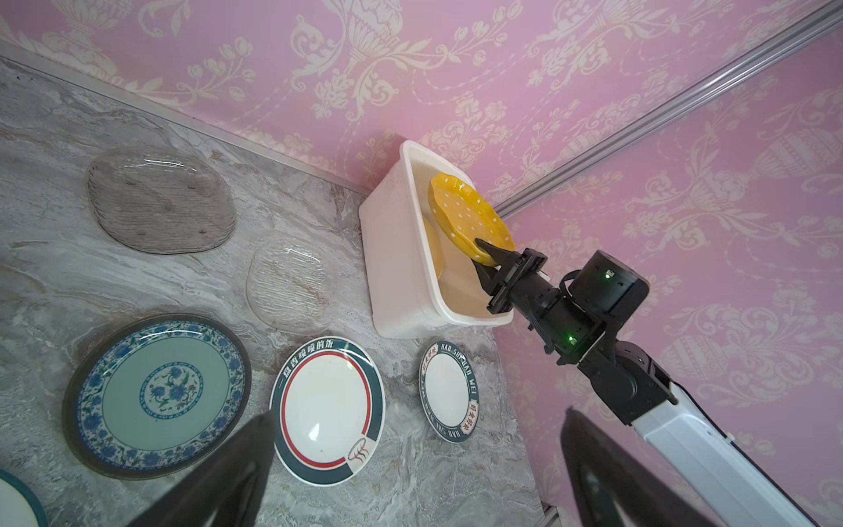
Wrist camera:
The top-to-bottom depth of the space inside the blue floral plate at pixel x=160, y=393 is 0.013 meters.
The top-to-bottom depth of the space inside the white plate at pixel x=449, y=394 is 0.010 meters.
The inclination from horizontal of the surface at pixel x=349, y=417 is 1°.
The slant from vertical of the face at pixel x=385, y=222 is 1°.
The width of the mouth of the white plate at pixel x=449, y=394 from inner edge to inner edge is 0.154 meters.
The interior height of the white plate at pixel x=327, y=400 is 0.013 meters.
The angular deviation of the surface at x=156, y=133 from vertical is 90°.
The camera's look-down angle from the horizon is 36°.
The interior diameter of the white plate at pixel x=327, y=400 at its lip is 0.162 meters.
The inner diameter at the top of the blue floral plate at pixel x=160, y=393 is 0.137 meters.
